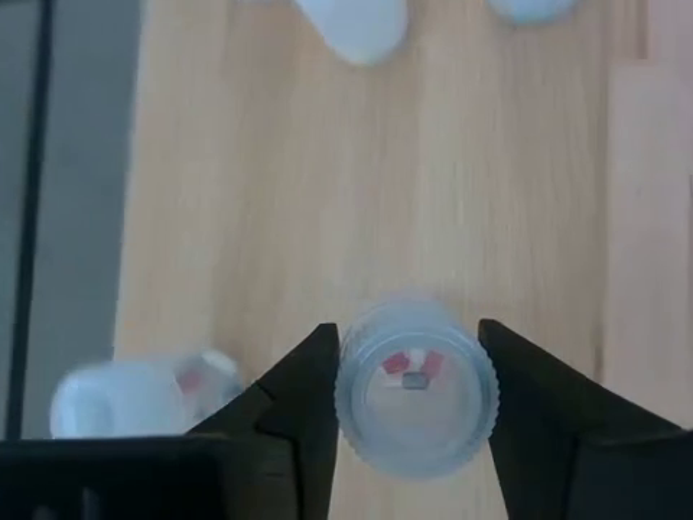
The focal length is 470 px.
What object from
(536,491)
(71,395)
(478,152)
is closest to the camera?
(536,491)

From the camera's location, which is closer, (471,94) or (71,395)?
(71,395)

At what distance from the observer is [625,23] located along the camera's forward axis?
0.28 metres

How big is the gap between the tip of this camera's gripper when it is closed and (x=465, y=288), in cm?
5.9

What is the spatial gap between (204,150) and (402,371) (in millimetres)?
151

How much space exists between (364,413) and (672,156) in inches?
10.96

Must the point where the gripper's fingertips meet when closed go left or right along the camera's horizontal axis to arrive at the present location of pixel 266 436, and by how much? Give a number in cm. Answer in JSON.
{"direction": "left", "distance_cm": 2.3}

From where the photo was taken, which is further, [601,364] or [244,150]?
[601,364]

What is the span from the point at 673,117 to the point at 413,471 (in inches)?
11.34

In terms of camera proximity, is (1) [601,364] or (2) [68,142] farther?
(2) [68,142]

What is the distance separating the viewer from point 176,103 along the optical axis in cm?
20.7

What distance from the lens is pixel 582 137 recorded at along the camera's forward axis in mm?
151

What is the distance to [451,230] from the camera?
16.3 centimetres

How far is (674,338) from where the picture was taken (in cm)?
26.0

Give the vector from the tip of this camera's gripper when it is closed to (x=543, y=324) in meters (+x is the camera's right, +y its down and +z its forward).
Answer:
(0.051, 0.001, 0.042)

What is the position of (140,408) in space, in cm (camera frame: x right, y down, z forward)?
(-6.3, 4.5, 14.4)

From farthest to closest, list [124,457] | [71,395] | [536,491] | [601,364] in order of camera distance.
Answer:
[601,364]
[71,395]
[536,491]
[124,457]

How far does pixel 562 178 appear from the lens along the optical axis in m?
0.15

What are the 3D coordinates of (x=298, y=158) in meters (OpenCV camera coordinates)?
(-0.019, -0.040, 0.185)

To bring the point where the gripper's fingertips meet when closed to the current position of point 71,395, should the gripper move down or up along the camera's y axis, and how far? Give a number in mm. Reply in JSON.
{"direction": "down", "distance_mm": 20}

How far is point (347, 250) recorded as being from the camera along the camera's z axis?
0.17 metres

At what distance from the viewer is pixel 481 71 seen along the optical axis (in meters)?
0.16

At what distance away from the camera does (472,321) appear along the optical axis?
15.7cm

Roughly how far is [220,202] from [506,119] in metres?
0.12

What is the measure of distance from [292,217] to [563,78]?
10.8cm

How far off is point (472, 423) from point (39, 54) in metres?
2.01

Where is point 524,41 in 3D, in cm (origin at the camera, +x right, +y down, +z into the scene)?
(6.2, -7.6, 16.0)
